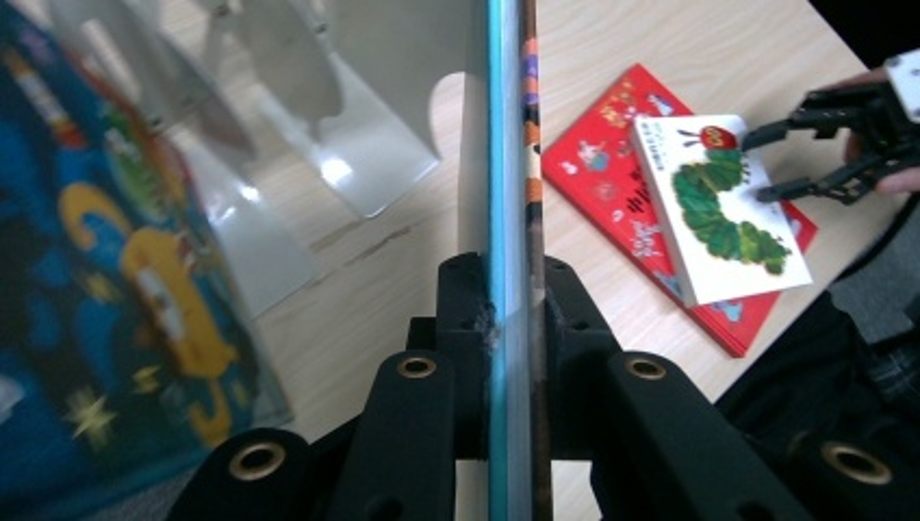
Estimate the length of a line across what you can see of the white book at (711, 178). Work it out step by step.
Physical size ≈ 17.8 cm
Edges: (692, 116), (748, 294)
Size in the image = √((748 − 692)² + (294 − 116)²) = 187 px
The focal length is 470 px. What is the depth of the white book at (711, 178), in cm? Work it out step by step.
Distance = focal length × physical size / size in the image = 470 × 17.8 / 187 = 44.7 cm
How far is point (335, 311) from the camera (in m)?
0.346
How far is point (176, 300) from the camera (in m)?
0.224
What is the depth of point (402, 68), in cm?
35.0
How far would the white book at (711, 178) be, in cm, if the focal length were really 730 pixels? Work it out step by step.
Distance = focal length × physical size / size in the image = 730 × 17.8 / 187 = 69.5 cm
